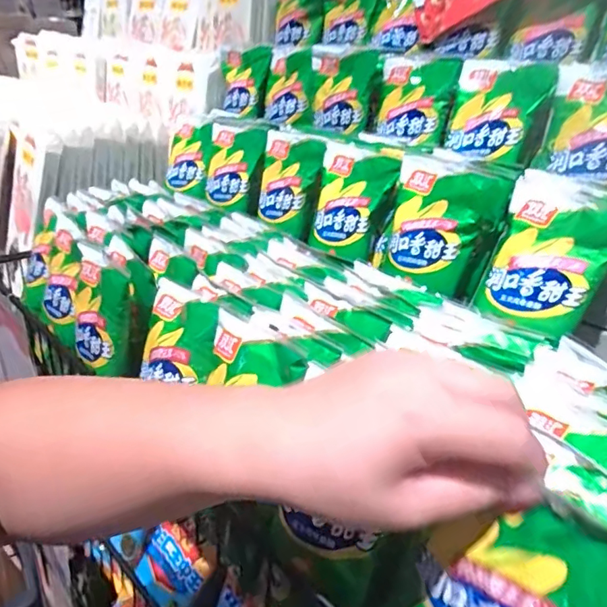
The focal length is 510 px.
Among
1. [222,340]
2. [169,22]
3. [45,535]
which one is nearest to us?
[45,535]

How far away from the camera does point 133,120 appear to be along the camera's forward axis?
2.766ft

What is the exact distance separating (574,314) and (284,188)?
1.226ft

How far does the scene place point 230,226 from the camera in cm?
64.7

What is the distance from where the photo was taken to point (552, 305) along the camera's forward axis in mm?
456

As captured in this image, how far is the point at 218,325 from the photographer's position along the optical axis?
43.9cm

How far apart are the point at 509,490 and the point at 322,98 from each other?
610 millimetres

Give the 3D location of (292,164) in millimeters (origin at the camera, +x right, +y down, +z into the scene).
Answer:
(-14, -178, 657)

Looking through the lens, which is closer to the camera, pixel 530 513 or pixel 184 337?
pixel 530 513

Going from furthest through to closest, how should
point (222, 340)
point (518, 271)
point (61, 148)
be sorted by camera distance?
point (61, 148) → point (518, 271) → point (222, 340)

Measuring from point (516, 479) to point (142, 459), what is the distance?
176mm

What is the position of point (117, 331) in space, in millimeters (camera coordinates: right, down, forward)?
(-180, 27, 492)

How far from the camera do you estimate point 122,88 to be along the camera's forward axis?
1.11 m

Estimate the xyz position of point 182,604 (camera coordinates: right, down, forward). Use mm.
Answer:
(-143, 356, 604)

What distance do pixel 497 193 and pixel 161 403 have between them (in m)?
0.38

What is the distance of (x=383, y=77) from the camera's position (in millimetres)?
658

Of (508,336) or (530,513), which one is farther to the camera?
(508,336)

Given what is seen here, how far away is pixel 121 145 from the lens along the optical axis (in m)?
0.81

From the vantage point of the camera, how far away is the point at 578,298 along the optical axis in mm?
445

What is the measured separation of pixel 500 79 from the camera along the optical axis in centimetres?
57.1

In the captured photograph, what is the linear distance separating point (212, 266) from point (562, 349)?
35.6cm

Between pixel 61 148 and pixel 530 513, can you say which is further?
pixel 61 148

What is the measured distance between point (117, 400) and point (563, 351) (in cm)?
34.1
